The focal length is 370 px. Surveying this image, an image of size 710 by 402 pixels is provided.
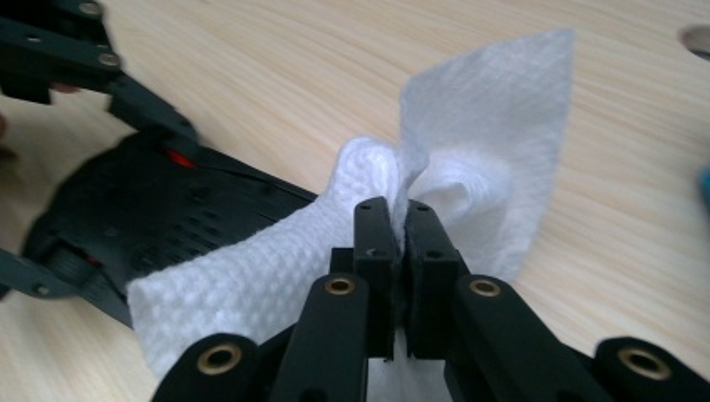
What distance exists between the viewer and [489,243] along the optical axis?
13.2cm

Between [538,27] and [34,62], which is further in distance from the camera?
[538,27]

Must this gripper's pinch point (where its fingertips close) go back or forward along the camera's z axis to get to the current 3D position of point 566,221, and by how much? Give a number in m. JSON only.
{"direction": "forward", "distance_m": 0.049}

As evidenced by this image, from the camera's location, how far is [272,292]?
3.60 inches

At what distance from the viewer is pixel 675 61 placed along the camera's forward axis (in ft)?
0.743

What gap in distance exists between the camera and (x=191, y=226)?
0.448 ft

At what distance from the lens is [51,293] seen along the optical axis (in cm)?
11.9

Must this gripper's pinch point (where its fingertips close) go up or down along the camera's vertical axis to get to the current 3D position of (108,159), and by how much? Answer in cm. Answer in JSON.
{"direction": "up", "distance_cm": 2.3}

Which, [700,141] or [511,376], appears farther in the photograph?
[700,141]

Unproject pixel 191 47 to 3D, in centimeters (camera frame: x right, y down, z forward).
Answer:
(-11.5, -10.8, 25.5)

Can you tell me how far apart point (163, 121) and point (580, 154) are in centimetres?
19.9

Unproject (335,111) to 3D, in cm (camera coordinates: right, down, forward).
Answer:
(-1.1, -5.1, 21.0)

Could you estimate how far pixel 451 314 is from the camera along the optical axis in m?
0.072

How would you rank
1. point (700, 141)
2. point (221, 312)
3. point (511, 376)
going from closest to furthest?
point (511, 376) → point (221, 312) → point (700, 141)

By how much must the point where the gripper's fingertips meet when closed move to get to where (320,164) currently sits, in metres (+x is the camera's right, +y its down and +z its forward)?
(-0.026, -0.025, 0.074)

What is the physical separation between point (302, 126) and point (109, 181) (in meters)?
0.097

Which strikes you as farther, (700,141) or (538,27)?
(538,27)

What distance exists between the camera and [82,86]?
15.1 centimetres

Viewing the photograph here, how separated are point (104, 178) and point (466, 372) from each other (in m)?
0.148

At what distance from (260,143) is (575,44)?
0.215 metres

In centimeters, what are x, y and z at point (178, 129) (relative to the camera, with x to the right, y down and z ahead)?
(-7.6, -3.1, 15.7)

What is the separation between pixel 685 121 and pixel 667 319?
0.122 meters

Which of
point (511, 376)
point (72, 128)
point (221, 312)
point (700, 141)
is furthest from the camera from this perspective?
point (72, 128)

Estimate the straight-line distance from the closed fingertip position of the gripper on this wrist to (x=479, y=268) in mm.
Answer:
43

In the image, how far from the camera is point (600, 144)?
187 mm

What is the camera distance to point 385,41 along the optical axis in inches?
9.86
